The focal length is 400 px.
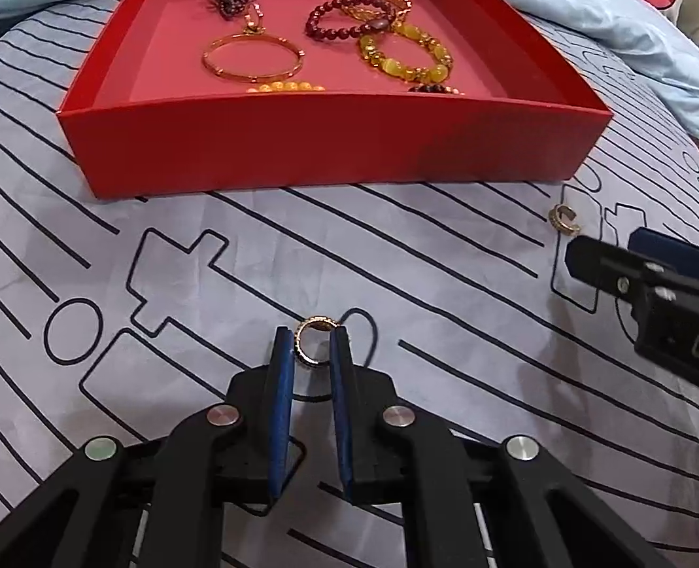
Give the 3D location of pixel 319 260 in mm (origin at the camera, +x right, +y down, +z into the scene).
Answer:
(-11, -9, 150)

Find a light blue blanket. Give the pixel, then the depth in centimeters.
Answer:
(604, 25), 32.6 centimeters

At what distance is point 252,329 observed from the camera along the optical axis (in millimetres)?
133

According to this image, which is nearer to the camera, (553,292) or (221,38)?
(553,292)

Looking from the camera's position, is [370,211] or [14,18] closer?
[370,211]

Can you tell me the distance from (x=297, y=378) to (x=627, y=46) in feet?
1.766

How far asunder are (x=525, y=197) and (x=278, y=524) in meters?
0.175

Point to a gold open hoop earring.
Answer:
(565, 220)

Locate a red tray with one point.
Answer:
[310,148]

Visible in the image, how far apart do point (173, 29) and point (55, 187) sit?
14.8 centimetres

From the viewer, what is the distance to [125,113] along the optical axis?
108mm

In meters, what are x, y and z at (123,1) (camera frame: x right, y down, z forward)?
(-0.115, -0.144, 0.146)

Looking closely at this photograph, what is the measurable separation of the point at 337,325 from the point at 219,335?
40 mm

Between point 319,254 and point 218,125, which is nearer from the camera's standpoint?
point 218,125

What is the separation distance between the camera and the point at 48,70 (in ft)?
0.593

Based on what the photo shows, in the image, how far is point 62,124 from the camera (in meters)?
0.104

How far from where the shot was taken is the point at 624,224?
191mm

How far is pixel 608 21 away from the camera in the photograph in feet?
1.067

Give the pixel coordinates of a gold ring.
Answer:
(311, 340)

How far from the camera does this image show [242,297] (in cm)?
13.8

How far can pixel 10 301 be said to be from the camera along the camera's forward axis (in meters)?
0.117
